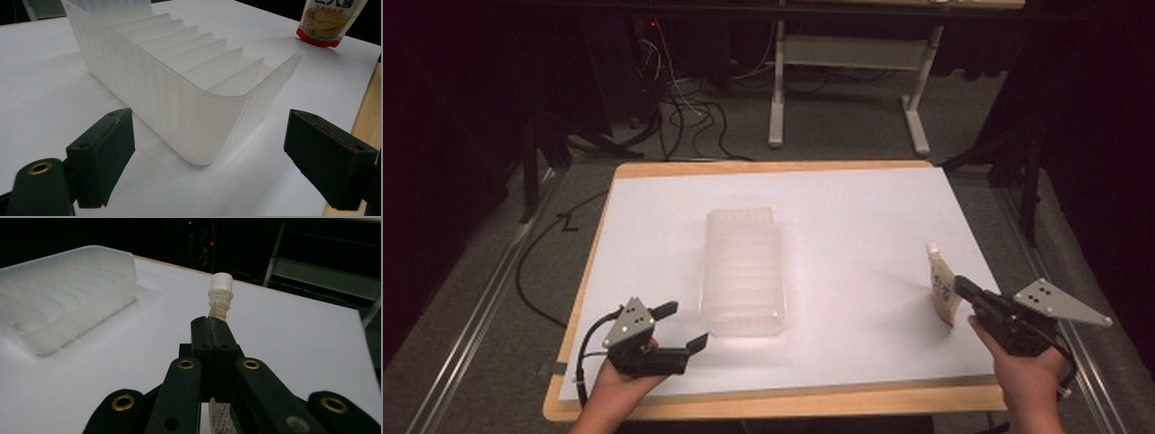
Ranking the white sheet near (291, 339) and point (256, 377) by depth, the farther comes out as the white sheet near (291, 339).
The direct distance between the white sheet near (291, 339) and point (88, 378) works out to 12.5 inches.
The distance from point (246, 382) to point (256, 377) is 0.2 inches.
Measured from the camera, point (240, 289) is 18.5 inches away.
The actual distance between point (244, 384) and point (240, 289) is close to 17.0 inches.
The distance of point (45, 290) from point (307, 271) is about 63.7 inches.
The camera is separated from point (45, 290) by 14.3 inches.
From the lens, point (244, 384) is about 2.6 inches away.
